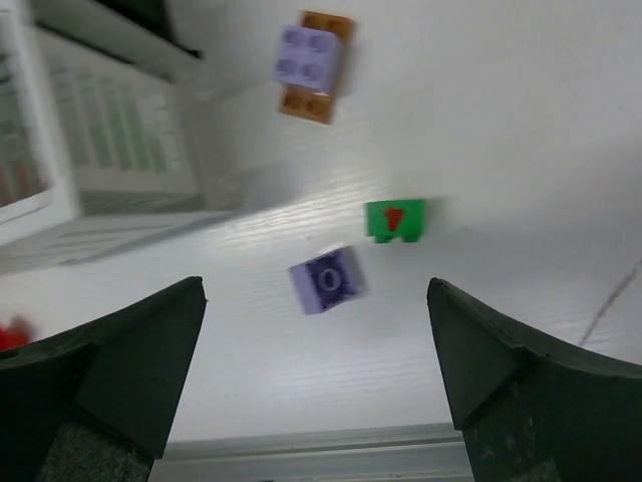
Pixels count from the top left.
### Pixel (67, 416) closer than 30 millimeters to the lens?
No.

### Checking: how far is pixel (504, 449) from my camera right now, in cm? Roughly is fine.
8 centimeters.

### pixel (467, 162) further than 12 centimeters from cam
Yes.

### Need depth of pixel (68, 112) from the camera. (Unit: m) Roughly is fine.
0.16 meters.

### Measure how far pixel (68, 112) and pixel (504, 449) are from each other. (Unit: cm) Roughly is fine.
20 centimeters.

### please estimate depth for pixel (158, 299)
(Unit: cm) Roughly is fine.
12 centimeters.

